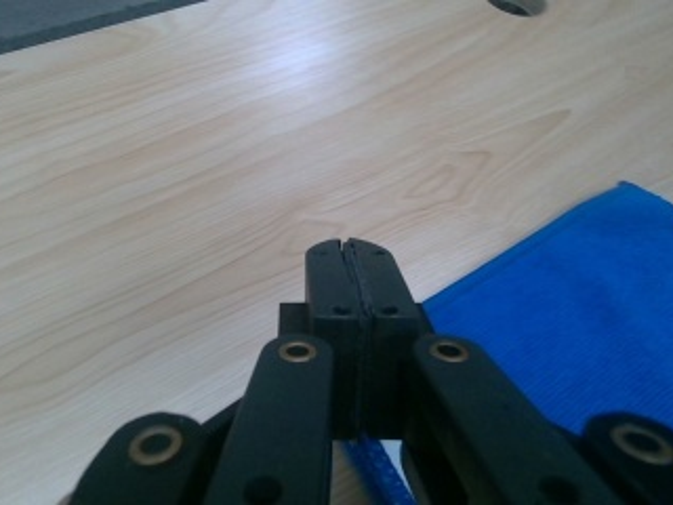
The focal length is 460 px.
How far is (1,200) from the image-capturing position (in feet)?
0.63

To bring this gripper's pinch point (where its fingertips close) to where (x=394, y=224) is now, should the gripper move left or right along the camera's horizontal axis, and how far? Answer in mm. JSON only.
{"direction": "right", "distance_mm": 27}

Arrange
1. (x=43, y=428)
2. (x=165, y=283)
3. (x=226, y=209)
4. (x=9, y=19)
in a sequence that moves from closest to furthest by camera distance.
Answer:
(x=43, y=428) < (x=165, y=283) < (x=226, y=209) < (x=9, y=19)

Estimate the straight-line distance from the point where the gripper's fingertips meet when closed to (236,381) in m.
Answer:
0.08

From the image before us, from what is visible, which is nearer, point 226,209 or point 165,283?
point 165,283

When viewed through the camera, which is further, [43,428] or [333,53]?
[333,53]

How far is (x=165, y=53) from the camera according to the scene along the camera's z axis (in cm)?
25.7

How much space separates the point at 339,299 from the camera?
3.48 inches

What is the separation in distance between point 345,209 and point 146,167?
9.9cm

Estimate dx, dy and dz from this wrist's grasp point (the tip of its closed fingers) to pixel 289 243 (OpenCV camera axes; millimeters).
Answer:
(-21, -12, 92)

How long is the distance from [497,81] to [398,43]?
66 millimetres

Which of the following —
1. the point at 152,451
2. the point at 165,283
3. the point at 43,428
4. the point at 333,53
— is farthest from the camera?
the point at 333,53

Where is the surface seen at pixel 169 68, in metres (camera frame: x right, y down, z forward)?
(-0.095, -0.105, 0.252)

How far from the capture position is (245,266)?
7.73 inches

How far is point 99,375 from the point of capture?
0.16 meters

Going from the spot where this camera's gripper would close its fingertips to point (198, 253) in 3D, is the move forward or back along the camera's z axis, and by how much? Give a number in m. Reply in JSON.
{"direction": "forward", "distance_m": 0.082}

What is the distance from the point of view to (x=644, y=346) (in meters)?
0.21

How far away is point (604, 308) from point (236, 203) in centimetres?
17.4

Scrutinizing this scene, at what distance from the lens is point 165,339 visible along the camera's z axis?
0.570 feet

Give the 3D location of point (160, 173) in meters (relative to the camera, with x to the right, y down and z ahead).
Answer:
(-0.085, -0.038, 0.214)

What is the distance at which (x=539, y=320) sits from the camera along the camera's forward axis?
20.5 centimetres

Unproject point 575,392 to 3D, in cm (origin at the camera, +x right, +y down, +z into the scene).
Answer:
(9.5, 5.6, 19.0)

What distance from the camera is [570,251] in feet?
0.75

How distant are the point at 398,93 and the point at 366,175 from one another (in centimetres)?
6.8

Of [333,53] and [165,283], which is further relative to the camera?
[333,53]

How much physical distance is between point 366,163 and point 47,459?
0.614ft

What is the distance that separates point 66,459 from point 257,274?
9.7 cm
